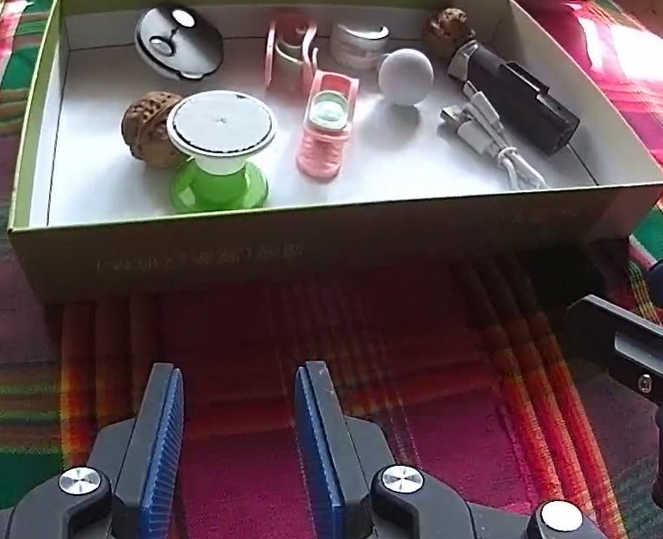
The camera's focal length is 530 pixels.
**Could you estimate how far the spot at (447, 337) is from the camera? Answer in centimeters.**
16.6 centimeters.

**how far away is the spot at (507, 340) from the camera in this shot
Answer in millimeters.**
170 millimeters.

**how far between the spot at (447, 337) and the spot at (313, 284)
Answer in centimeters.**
4.6 centimeters.

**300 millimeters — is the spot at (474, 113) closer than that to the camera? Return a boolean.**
True

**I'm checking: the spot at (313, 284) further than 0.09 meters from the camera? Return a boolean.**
True

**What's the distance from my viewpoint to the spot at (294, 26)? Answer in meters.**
0.227 meters.

